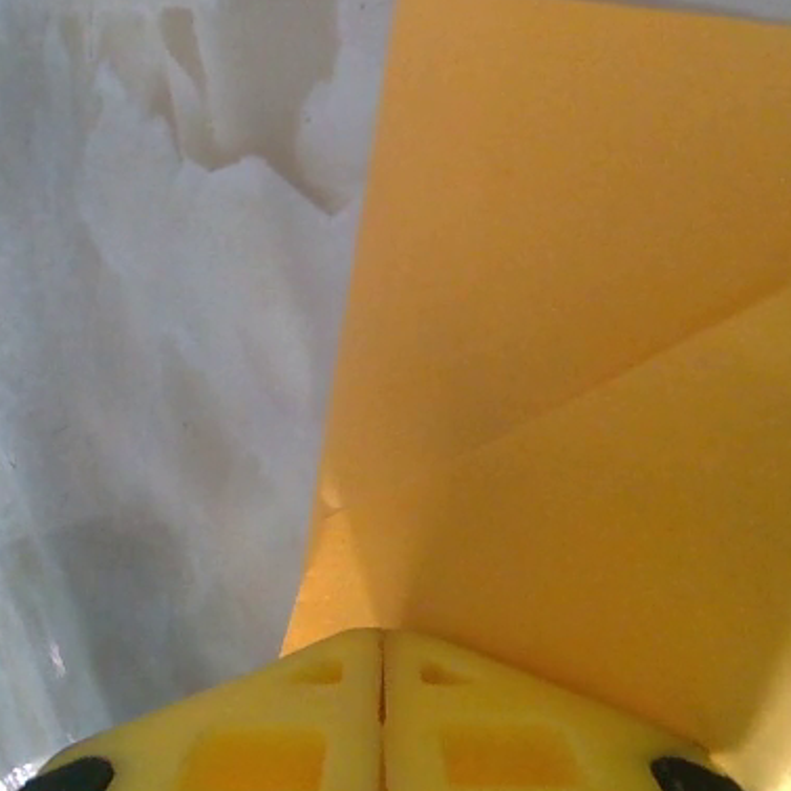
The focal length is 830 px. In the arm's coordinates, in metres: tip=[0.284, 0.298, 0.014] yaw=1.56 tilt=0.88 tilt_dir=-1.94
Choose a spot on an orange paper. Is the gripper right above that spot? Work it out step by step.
Orange paper: pixel (693, 414)
Going straight down, the gripper lands at: (414, 660)
Error right in the image ≈ 0.033 m
Error up in the image ≈ 0.035 m
Image right, in the arm's axes = (cos(yaw), sin(yaw)) = (cos(1.56), sin(1.56)) = (0.011, 1.000)
Image up, in the arm's axes = (-sin(yaw), cos(yaw)) = (-1.000, 0.011)
Move = error right · image right + error up · image up = 0.033 · (0.011, 1.000) + 0.035 · (-1.000, 0.011) = (-0.035, 0.033) m
New position = tip + move = (0.284, 0.298) + (-0.035, 0.033) = (0.249, 0.331) m
Distance to move = √((-0.035)² + 0.033²) = 0.048 m
Lined up (within 0.02 m)? 0.048 ≥ 0.02, so no
